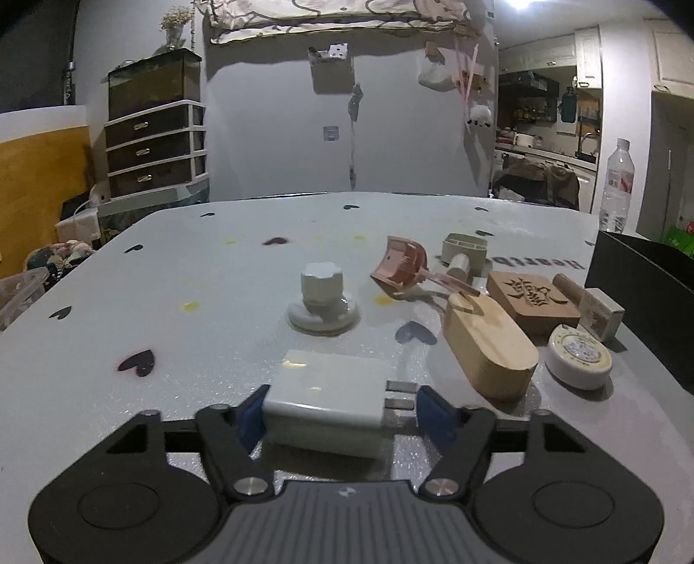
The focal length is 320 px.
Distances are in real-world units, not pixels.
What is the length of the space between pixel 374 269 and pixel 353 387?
193 mm

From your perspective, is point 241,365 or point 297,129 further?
point 297,129

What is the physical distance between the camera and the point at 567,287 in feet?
0.831

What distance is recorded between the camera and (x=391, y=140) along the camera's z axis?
1089mm

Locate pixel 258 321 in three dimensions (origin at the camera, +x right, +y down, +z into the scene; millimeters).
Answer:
(-65, 3, 236)

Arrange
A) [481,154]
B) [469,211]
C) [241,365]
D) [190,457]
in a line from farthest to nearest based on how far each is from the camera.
1. [481,154]
2. [469,211]
3. [241,365]
4. [190,457]

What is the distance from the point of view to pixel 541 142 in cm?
233.8

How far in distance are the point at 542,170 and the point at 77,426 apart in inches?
59.79

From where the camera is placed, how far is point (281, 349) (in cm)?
20.9

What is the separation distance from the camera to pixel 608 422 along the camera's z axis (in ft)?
0.467

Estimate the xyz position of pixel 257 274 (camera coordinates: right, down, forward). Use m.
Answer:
(-0.086, -0.041, 0.306)

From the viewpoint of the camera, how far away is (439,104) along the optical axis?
3.321 ft

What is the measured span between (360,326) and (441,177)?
45.69 inches

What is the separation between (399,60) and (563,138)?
7.645ft

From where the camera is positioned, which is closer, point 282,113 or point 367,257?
point 367,257

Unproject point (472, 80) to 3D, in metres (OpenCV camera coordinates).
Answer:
(0.485, -0.912, 0.934)

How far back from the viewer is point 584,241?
1.499 ft

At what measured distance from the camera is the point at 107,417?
0.480 feet

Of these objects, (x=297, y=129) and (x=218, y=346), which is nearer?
(x=218, y=346)

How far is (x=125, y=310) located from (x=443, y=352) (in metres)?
0.271

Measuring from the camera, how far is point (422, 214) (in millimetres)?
500

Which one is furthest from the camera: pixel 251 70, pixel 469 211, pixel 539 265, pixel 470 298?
pixel 251 70

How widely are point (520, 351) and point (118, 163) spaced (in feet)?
3.925
